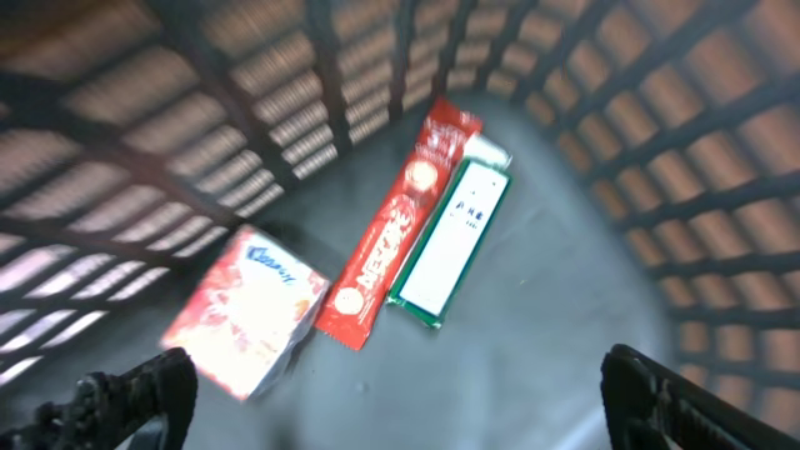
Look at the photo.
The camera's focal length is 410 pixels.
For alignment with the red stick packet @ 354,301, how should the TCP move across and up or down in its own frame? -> left 2.5 cm, down 6.4 cm
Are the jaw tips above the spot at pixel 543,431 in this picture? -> yes
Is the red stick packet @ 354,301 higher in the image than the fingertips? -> yes
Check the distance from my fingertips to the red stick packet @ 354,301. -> around 13.2 cm
